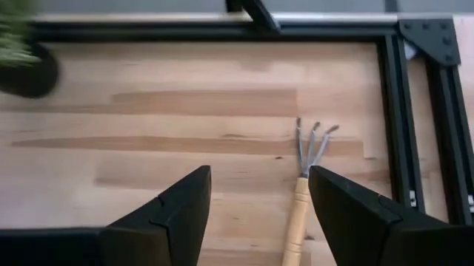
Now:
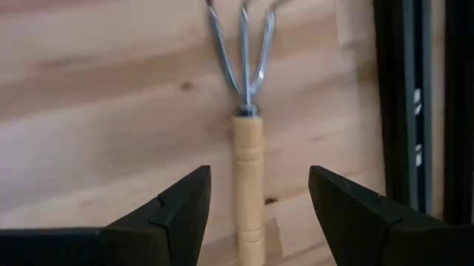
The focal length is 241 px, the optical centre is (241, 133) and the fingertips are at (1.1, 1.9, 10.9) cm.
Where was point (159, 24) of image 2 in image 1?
[274, 129]
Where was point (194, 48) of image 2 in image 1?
[287, 142]
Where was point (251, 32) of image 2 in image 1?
[315, 141]
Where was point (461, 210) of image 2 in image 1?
out of view
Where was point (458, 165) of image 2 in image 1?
out of view
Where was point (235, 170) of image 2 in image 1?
[292, 206]
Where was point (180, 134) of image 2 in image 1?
[268, 179]
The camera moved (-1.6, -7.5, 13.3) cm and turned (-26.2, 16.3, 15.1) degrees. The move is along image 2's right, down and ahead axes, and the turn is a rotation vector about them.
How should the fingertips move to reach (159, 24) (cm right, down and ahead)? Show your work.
Same point in image 1: (274, 129)
Lens distortion: small
Corrected for the turn = (274, 129) rotated by (26.2, -16.3, -15.1) degrees = (186, 10)
Shift in x = 186 − 159 = 27 px
Pixels from centre = 186 − 241 = -55 px
Depth = (focal length × move right − pixels from centre × move ahead) ÷ shift = (241 × (-1.6) − (-55) × 13.3) ÷ 27 = (-385.6 − (-731.5)) ÷ 27 = 345.9 ÷ 27 = 12.8 cm
Right of the camera = (x − centre x) × depth ÷ focal length = (159 − 241) × 12.8 ÷ 241 = -4.4 cm
Down from the camera = (y − centre y) × depth ÷ focal length = (24 − 133) × 12.8 ÷ 241 = -5.8 cm
Offset = (right, down, depth) − fingertips = (-4.4, -5.8, 12.8) − (1.1, 1.9, 10.9) = (-5.5, -7.7, 1.9) cm
Is that point where the fingertips would close? no
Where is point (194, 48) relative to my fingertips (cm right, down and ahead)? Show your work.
Same point in image 1: (287, 142)
Lens distortion: small
Corrected for the turn = (287, 142) rotated by (26.2, -16.3, -15.1) degrees = (204, 22)
Shift in y = 22 − 48 = -26 px
Pixels from centre = 22 − 133 = -111 px
Depth = (focal length × move down − pixels from centre × move ahead) ÷ shift = (241 × (-7.5) − (-111) × 13.3) ÷ (-26) = (-1807.5 − (-1476.3)) ÷ (-26) = -331.2 ÷ (-26) = 12.7 cm
Right of the camera = (x − centre x) × depth ÷ focal length = (194 − 241) × 12.7 ÷ 241 = -2.5 cm
Down from the camera = (y − centre y) × depth ÷ focal length = (48 − 133) × 12.7 ÷ 241 = -4.5 cm
Offset = (right, down, depth) − fingertips = (-2.5, -4.5, 12.7) − (1.1, 1.9, 10.9) = (-3.6, -6.4, 1.8) cm
Is that point where the fingertips would close? no
